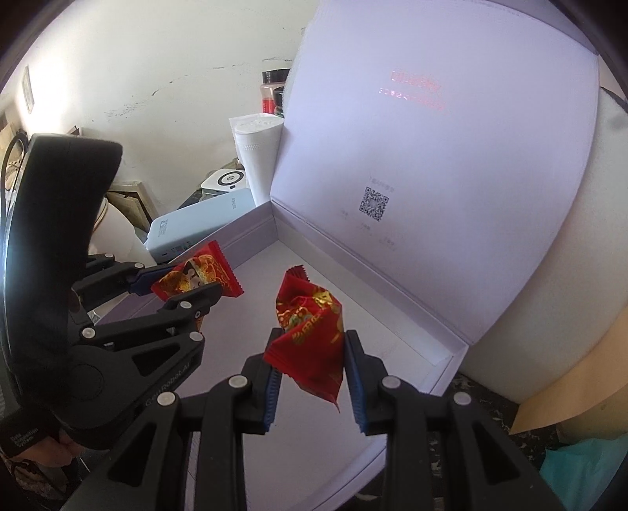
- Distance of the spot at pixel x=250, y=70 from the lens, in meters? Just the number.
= 0.281
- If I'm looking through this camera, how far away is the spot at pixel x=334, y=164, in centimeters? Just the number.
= 16.6
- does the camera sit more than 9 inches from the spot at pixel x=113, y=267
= No.
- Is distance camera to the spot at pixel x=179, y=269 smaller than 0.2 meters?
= Yes.
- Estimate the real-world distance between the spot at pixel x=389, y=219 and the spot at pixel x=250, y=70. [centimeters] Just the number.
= 35.6
